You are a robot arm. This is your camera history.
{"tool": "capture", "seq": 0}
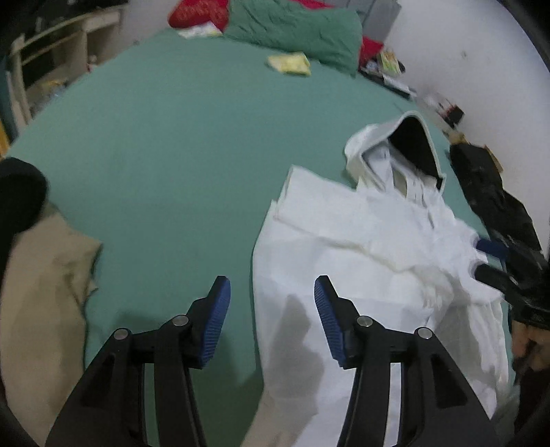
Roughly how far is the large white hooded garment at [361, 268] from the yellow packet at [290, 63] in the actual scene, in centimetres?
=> 54.7 centimeters
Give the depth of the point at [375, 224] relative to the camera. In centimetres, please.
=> 20.4 centimeters
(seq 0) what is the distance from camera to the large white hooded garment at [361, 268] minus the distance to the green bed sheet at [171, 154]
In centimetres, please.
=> -2.7 centimeters
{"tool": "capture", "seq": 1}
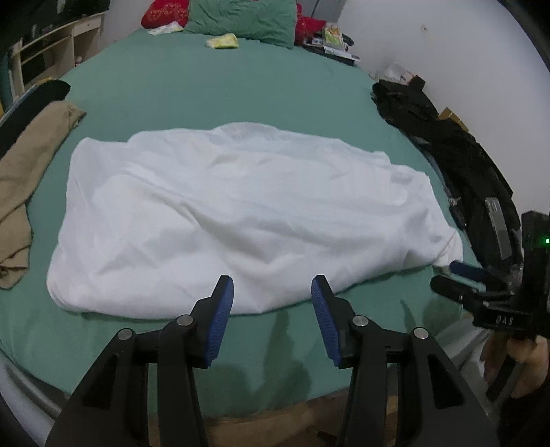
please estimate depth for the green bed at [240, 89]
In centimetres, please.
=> 37.5 centimeters
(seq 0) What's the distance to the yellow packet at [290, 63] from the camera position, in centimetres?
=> 44.9 centimeters
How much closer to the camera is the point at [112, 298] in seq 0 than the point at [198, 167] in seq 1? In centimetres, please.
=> 10.6 centimeters
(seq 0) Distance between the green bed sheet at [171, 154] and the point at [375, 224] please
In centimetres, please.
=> 22.9 centimeters
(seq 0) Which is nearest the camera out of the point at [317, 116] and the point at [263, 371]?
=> the point at [263, 371]
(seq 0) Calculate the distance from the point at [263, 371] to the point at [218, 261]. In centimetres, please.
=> 8.8 centimeters
